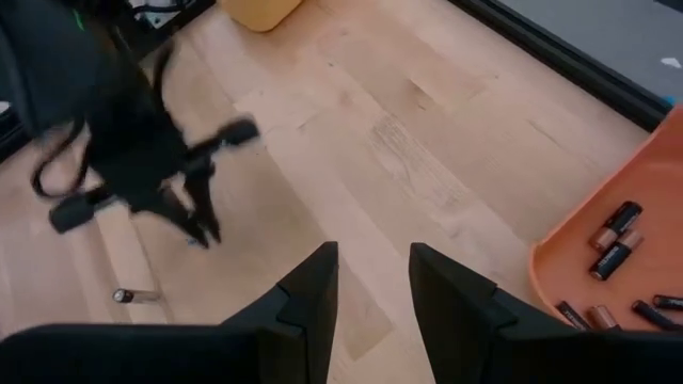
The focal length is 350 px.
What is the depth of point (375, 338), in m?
0.315
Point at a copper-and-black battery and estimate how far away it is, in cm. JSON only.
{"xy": [615, 227], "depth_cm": 28.7}
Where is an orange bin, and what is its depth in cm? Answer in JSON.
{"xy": [646, 182], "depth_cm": 30.1}
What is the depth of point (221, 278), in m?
0.376
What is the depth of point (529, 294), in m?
0.296
